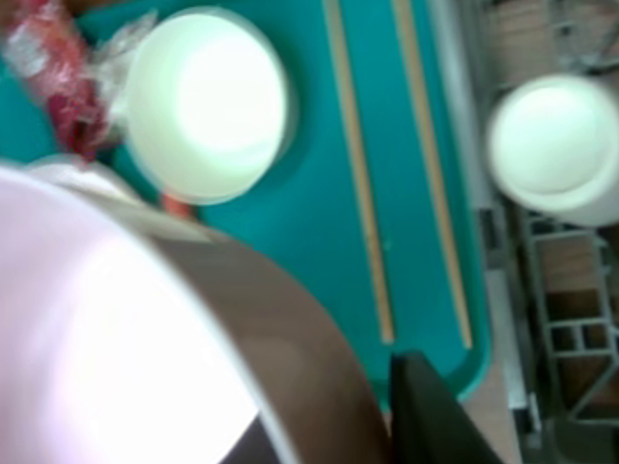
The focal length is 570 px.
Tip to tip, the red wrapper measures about 0.118 m.
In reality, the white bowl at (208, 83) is 0.117 m wide.
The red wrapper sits 0.426 m from the camera.
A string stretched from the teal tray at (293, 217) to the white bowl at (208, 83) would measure 0.108 m.
